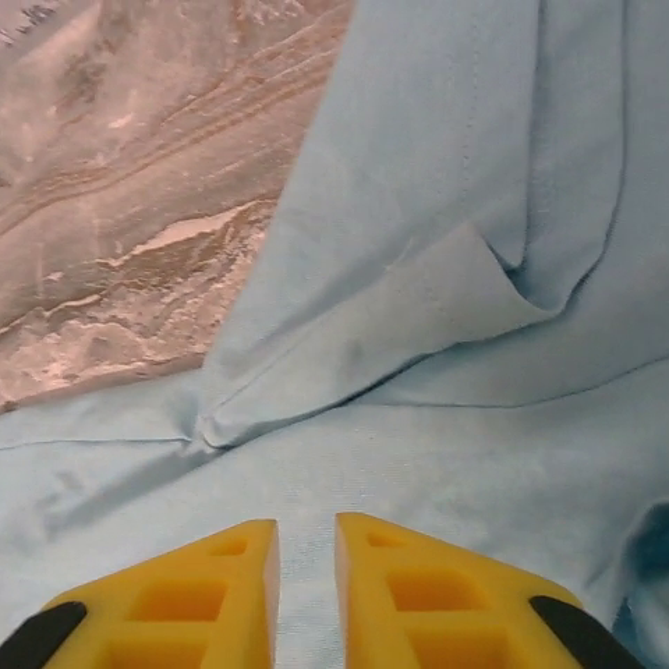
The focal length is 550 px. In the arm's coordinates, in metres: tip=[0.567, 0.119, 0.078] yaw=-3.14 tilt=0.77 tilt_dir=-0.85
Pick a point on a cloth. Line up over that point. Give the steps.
Cloth: at (480, 347)
Going straight down, the gripper lands at: (423, 490)
Error right in the image ≈ 0.017 m
Error up in the image ≈ 0.036 m
Image right, in the arm's axes = (cos(yaw), sin(yaw)) = (cos(-3.14), sin(-3.14)) = (-1.000, -0.002)
Image up, in the arm's axes = (-sin(yaw), cos(yaw)) = (0.002, -1.000)
Move = error right × image right + error up × image up = 0.017 × (-1.000, -0.002) + 0.036 × (0.002, -1.000) = (-0.017, -0.036) m
Goal = tip + move = (0.567, 0.119) + (-0.017, -0.036) = (0.550, 0.083) m
Length of the move = √((-0.017)² + (-0.036)²) = 0.040 m
Already lined up (within 0.02 m)? 0.040 ≥ 0.02, so no
